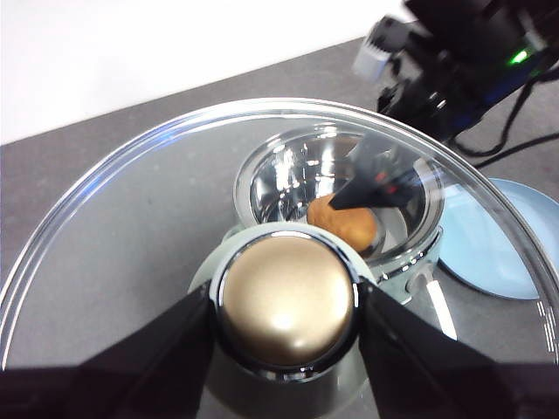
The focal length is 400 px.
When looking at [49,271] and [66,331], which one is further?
[49,271]

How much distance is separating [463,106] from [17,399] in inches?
12.80

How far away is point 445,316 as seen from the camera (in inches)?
18.88

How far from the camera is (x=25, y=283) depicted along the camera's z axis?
0.495ft

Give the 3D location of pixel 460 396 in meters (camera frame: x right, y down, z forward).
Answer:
(0.029, 0.031, 0.066)

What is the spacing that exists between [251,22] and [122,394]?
853 mm

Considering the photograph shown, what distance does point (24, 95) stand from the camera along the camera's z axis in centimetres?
71.2

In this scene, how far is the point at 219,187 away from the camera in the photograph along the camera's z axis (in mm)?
633

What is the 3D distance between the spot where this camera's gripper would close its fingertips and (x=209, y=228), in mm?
462

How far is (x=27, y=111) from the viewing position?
732mm

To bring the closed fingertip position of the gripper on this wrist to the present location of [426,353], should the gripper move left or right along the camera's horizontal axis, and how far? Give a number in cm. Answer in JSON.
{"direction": "right", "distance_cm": 2.9}

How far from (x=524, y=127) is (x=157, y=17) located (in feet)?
2.242

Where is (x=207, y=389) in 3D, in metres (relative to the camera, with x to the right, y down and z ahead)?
(-0.024, 0.055, 0.122)

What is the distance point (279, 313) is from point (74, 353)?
47.1 cm

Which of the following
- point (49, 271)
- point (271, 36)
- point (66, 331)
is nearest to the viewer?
point (66, 331)

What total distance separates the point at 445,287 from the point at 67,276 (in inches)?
19.75

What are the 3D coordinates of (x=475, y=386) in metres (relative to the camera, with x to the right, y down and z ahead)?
(0.029, 0.027, 0.062)

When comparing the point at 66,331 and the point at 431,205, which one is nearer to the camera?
the point at 431,205

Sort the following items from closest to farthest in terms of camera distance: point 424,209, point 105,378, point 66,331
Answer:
point 105,378 < point 424,209 < point 66,331

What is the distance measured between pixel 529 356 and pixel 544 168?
12.91 inches

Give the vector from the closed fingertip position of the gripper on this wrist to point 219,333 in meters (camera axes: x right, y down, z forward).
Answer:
(-0.018, 0.008, -0.021)

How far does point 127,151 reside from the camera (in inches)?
6.91

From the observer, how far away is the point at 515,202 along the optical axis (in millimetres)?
582

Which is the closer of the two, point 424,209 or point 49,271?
point 424,209

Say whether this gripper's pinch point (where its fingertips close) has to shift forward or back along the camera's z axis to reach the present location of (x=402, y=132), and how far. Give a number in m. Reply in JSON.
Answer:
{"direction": "forward", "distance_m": 0.074}

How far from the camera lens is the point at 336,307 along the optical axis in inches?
4.18

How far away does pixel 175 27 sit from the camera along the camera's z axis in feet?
2.469
